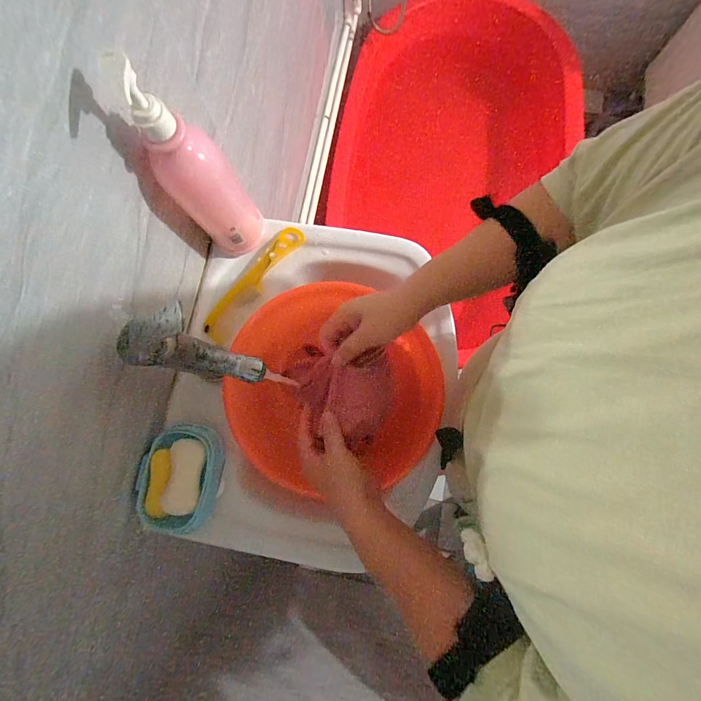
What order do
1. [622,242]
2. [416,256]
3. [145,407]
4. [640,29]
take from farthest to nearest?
[640,29]
[416,256]
[145,407]
[622,242]

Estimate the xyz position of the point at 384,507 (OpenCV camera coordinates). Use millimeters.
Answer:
(37, 171, 385)

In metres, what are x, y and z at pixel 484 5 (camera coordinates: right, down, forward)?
(0.470, -1.208, 1.243)

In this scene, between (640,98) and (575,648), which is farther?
(640,98)

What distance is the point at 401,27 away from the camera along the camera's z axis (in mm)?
1220

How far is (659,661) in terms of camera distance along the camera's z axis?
143mm

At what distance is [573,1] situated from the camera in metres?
1.37

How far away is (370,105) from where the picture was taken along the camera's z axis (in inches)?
52.83

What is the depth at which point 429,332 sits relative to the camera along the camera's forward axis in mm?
511

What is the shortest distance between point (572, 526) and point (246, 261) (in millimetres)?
504

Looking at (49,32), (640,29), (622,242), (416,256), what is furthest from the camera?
(640,29)

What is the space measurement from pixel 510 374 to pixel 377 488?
212 mm

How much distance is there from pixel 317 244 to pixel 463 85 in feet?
4.29

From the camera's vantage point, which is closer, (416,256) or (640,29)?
(416,256)

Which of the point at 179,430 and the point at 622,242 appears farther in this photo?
the point at 179,430

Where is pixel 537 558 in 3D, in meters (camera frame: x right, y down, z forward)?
(0.107, 0.119, 0.203)

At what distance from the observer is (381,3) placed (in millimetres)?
1344

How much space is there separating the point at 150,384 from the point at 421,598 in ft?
1.30

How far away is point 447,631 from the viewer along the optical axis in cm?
29.5

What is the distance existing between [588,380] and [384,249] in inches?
14.89

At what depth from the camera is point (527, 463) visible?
22.8 centimetres

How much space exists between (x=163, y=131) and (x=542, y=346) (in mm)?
374

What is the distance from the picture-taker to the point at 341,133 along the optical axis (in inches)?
54.17
